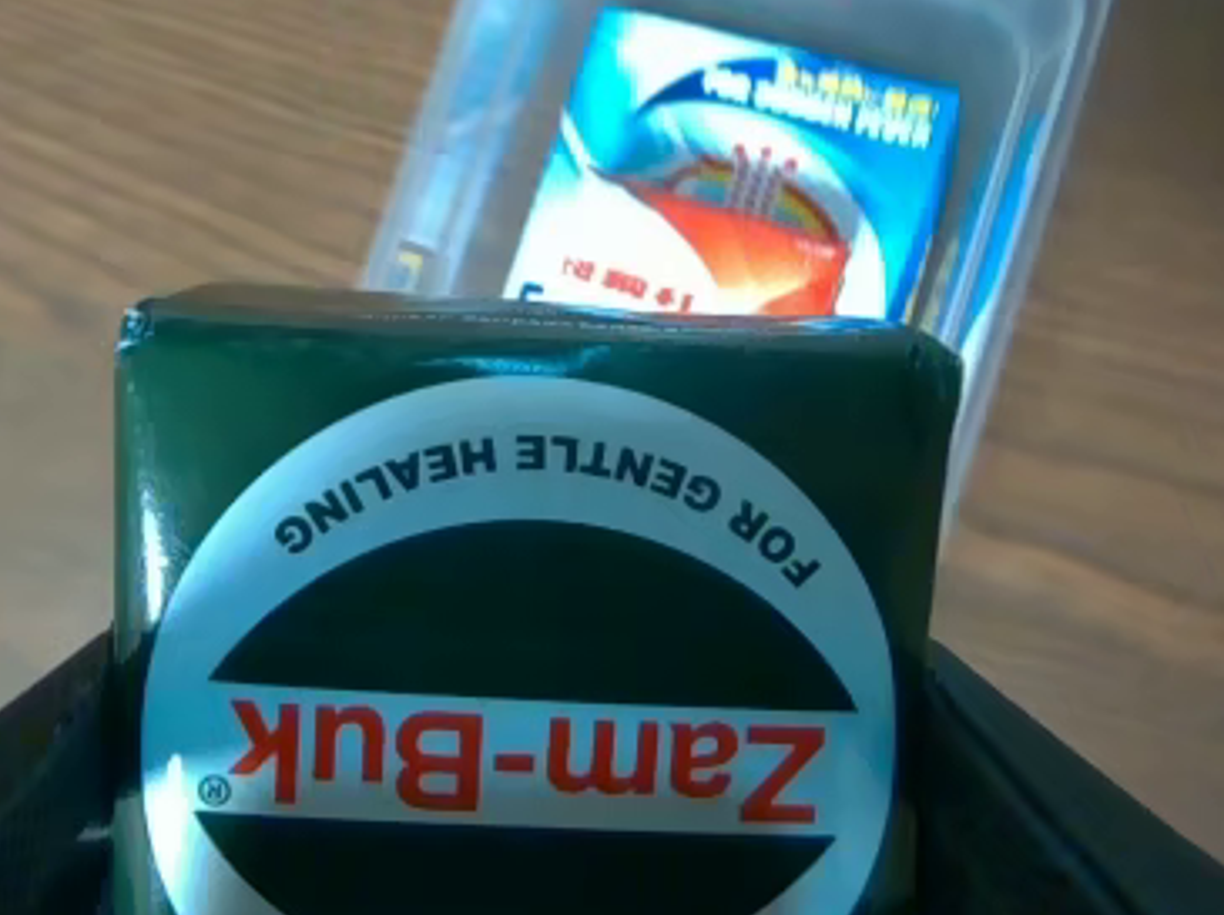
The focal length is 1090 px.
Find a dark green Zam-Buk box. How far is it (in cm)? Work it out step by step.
Pixel: (534, 534)
Edge pixels: (120, 609), (928, 615)
Span in pixels = sqrt((928 - 120)**2 + (615 - 609)**2) = 808 px
Real span ~ 5.9 cm
Distance = focal length * real span / span in pixels = 1090 * 5.9 / 808 = 8.0 cm
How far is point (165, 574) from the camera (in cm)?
7.7
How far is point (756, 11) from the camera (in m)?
0.33
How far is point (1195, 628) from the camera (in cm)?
29.3
